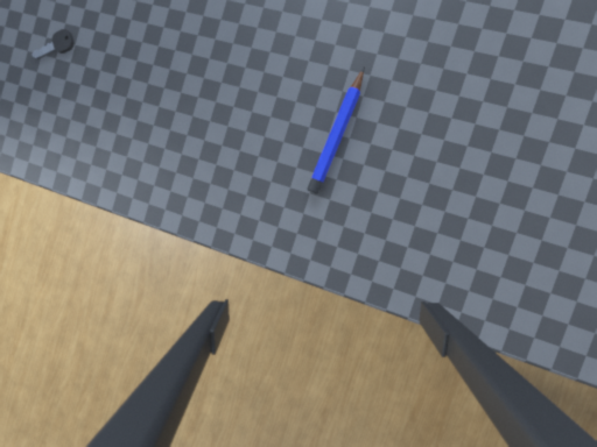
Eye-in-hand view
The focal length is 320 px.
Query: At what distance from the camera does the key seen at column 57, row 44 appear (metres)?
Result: Close to 0.285 m.
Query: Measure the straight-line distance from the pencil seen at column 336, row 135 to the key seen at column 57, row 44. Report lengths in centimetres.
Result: Estimated: 26.7 cm.
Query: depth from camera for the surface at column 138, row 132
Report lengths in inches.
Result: I'd say 10.8 in.
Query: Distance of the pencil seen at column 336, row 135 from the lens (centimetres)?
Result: Depth: 23.4 cm.
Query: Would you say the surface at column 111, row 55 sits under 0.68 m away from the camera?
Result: yes
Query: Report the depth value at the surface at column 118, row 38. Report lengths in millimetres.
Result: 278 mm from the camera.
